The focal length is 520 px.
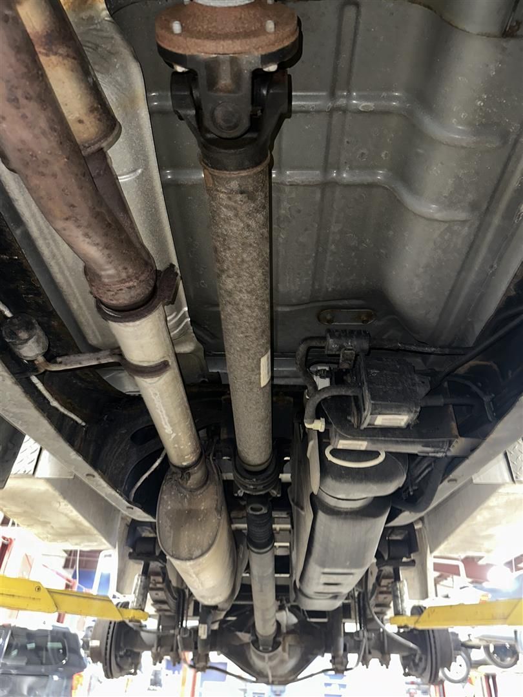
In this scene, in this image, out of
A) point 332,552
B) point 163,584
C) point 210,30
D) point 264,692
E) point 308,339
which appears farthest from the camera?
point 264,692

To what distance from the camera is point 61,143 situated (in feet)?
1.54

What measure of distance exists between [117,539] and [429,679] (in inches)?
55.1

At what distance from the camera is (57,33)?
0.47 metres

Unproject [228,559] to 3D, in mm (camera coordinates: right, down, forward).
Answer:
(-93, 592, 1461)

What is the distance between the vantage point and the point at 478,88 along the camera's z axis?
0.66m

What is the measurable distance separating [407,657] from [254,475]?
5.29 feet

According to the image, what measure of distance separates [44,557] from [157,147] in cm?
564

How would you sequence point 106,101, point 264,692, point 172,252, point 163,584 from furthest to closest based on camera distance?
point 264,692
point 163,584
point 172,252
point 106,101

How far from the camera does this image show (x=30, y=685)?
369 centimetres

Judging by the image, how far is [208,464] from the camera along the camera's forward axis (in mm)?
1235

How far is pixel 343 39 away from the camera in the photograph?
665 millimetres

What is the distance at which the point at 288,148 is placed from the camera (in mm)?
783

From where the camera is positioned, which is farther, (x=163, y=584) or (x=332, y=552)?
(x=163, y=584)

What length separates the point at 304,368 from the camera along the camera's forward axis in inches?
40.2

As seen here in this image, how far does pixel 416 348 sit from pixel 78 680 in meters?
5.34

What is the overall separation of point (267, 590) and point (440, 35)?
1.60 metres

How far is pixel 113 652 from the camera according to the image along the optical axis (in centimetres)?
218

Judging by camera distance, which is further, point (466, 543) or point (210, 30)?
point (466, 543)

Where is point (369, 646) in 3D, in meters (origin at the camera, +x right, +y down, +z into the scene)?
(0.44, 1.21, 2.13)

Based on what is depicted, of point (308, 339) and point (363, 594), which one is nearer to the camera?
point (308, 339)

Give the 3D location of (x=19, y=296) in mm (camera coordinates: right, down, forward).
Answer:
(-399, -86, 858)

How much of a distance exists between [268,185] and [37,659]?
3.63 metres
